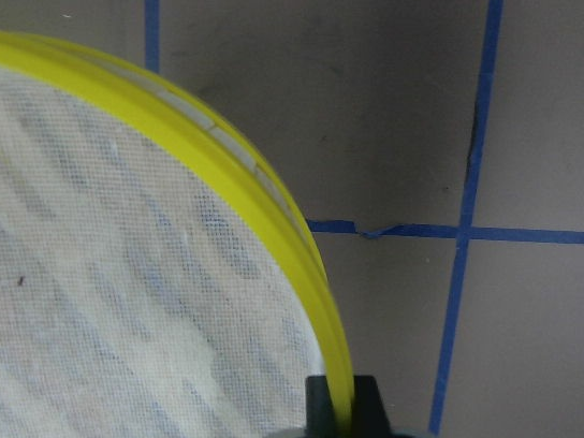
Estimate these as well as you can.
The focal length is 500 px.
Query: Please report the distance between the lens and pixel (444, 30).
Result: It's roughly 0.342 m from the lens.
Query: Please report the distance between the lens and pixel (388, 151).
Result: It's roughly 0.363 m from the lens.
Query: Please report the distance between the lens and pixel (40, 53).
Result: It's roughly 0.109 m from the lens.
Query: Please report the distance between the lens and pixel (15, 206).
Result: It's roughly 0.151 m from the lens.
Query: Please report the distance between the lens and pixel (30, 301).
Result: It's roughly 0.160 m from the lens.
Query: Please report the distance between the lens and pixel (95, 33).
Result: It's roughly 0.346 m from the lens.
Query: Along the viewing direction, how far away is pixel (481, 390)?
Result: I'd say 0.410 m.
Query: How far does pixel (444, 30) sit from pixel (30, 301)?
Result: roughly 0.306 m
